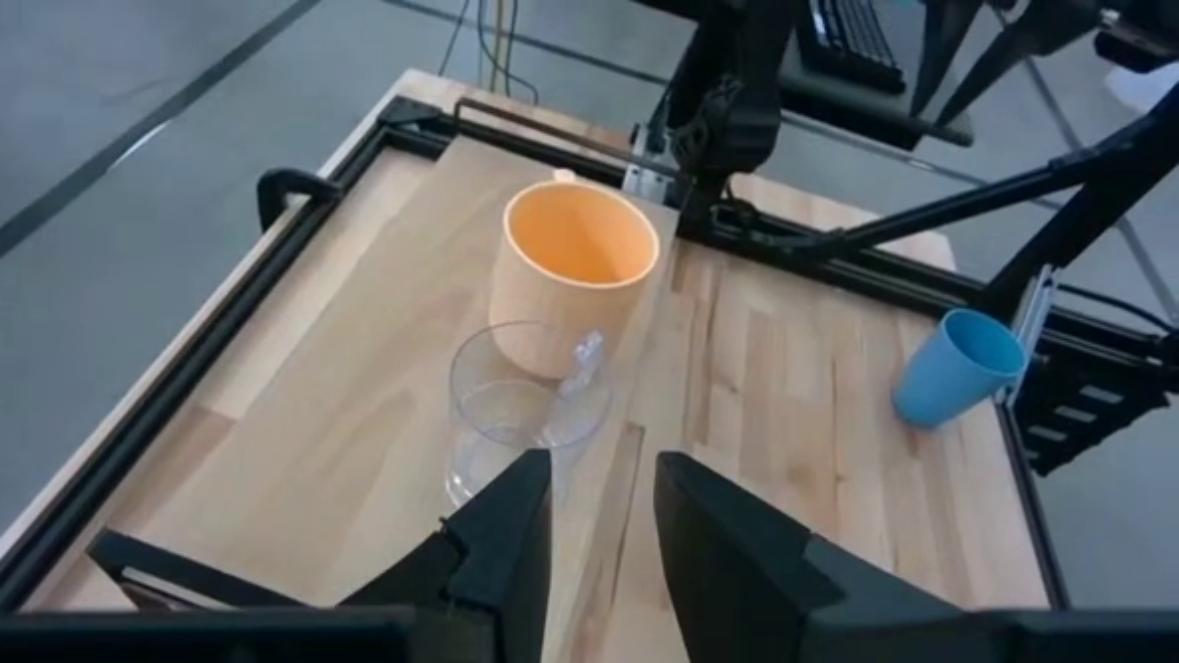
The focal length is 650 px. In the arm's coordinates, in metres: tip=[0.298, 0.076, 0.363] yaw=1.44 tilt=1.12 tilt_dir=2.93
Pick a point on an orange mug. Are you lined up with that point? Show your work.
Orange mug: pixel (578, 251)
Spot straight below the gripper: below the image
Error right in the image ~ 0.032 m
Error up in the image ~ 0.256 m
Image right, in the arm's axes = (cos(yaw), sin(yaw)) = (cos(1.44), sin(1.44)) = (0.130, 0.991)
Image up, in the arm's axes = (-sin(yaw), cos(yaw)) = (-0.991, 0.130)
Move = error right * image right + error up * image up = 0.032 * (0.130, 0.991) + 0.256 * (-0.991, 0.130) = (-0.250, 0.065) m
Target = tip + move = (0.298, 0.076) + (-0.250, 0.065) = (0.048, 0.141) m
Distance to move = sqrt((-0.250)**2 + 0.065**2) = 0.258 m
Lined up (within 0.02 m)? 0.258 >= 0.02, so no
